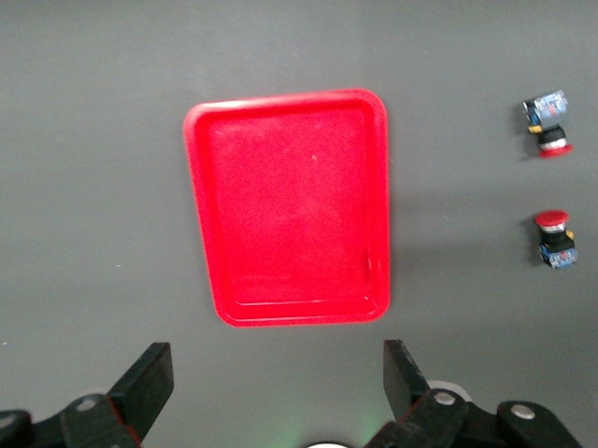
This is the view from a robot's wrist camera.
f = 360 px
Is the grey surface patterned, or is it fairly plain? It is fairly plain, with just a few tiny specks and some soft shadows.
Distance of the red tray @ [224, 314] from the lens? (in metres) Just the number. 0.564
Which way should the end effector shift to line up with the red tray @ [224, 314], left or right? left
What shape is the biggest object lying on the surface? A rectangle with rounded corners
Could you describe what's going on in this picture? An empty red tray sits on a plain grey surface, seen from above. Two small objects with red round ends and blue-and-white parts lie to its right. Black gripper parts reach in from the bottom edge.
